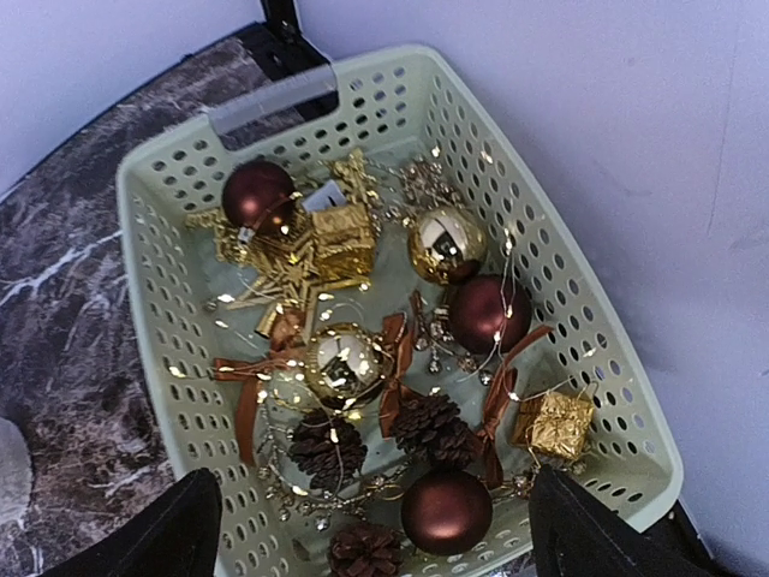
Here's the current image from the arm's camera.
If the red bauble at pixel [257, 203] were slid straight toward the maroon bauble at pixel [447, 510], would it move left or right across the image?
right
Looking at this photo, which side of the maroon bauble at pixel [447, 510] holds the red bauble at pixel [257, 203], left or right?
left
